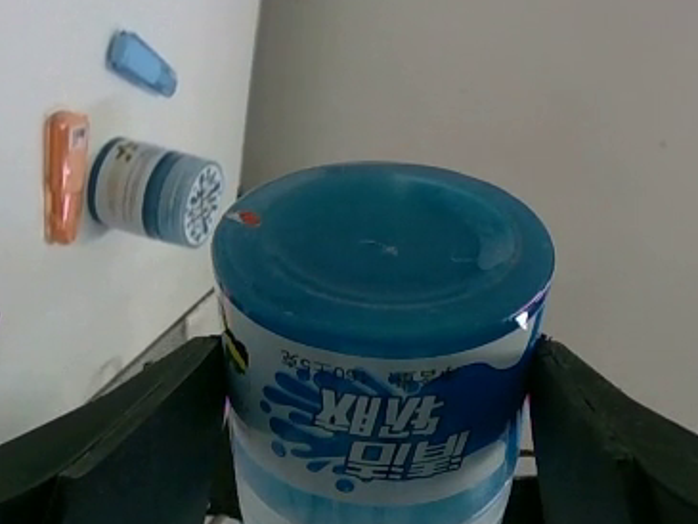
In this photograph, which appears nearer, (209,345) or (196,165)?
(209,345)

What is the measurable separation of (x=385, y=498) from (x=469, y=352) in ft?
0.112

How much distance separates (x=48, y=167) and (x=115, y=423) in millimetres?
408

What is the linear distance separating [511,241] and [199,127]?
1.841ft

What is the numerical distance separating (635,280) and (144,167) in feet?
1.756

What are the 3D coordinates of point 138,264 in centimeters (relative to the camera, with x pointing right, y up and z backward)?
(-16.9, -0.2, -62.0)

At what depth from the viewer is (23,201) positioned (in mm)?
456

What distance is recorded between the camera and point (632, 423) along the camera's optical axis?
0.094 m

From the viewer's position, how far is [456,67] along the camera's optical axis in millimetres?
781

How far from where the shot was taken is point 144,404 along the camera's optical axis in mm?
107

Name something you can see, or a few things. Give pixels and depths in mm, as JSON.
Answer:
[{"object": "peach eraser stick", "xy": [67, 176], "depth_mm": 474}]

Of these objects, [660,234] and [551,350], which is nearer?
[551,350]

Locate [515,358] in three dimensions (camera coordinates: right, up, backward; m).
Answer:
(0.028, -0.016, -0.124)

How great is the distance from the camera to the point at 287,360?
0.120 metres

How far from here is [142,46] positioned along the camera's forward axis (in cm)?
51.4

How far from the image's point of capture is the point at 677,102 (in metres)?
0.719

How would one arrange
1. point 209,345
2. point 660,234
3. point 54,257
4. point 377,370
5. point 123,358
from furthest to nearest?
point 660,234, point 123,358, point 54,257, point 209,345, point 377,370

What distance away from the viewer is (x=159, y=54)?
1.800 ft
